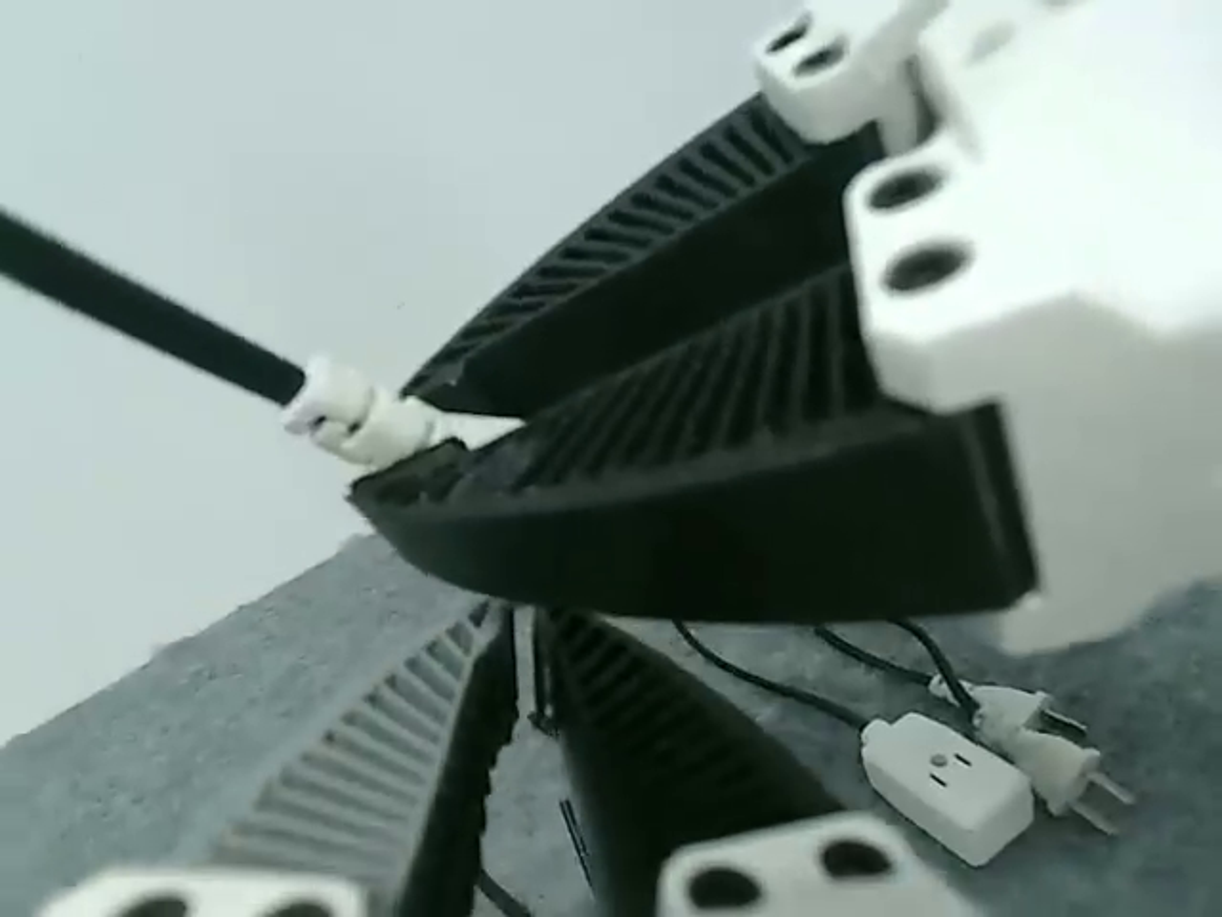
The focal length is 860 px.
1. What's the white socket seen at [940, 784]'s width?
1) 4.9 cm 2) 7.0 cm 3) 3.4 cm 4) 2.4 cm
3) 3.4 cm
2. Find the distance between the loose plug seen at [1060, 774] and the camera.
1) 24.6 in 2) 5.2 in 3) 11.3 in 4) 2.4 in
3) 11.3 in
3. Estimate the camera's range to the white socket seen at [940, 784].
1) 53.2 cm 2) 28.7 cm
2) 28.7 cm
